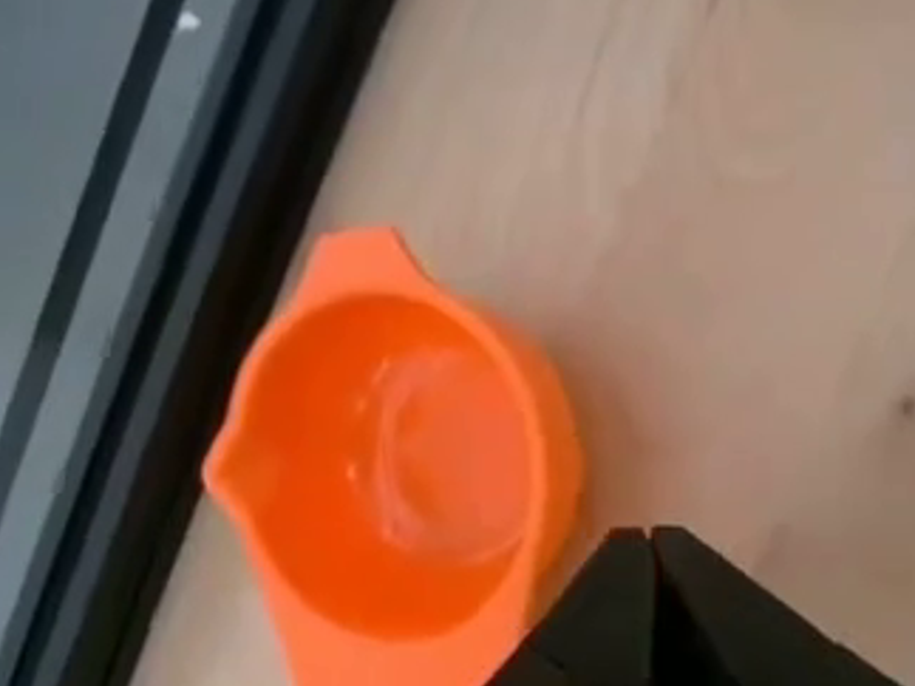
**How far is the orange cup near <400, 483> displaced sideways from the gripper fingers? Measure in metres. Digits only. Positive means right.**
-0.042

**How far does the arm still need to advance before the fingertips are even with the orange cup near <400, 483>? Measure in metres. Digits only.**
0.061

